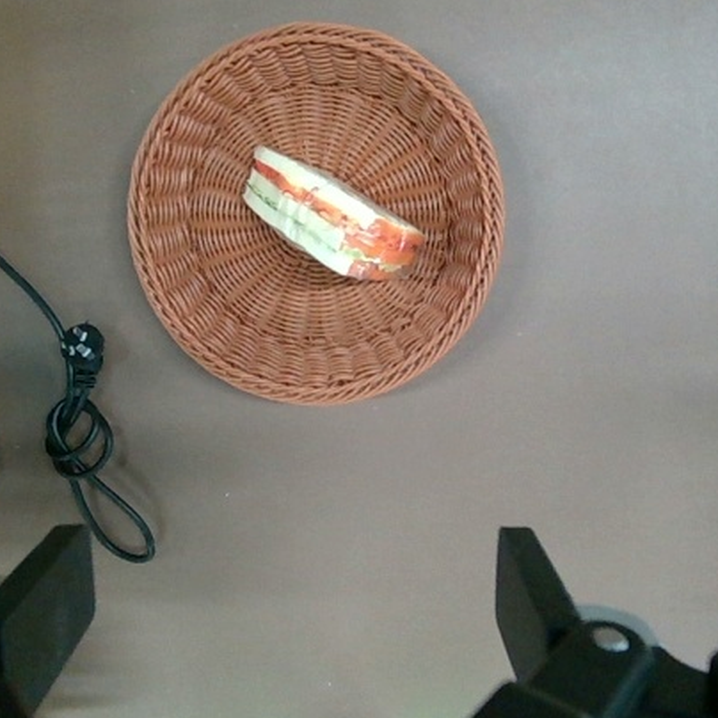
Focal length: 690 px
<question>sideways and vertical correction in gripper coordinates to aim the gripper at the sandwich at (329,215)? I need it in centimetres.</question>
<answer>Left by 0.1 cm; up by 6.8 cm</answer>
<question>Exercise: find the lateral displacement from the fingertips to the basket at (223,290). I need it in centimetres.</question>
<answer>Left by 9.4 cm</answer>
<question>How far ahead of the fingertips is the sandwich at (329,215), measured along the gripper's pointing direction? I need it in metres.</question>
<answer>About 0.328 m</answer>
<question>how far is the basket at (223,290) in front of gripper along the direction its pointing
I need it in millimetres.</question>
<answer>About 430 mm</answer>
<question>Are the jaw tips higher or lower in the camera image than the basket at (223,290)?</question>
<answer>Lower</answer>
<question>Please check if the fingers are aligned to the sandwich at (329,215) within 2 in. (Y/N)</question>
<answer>N</answer>
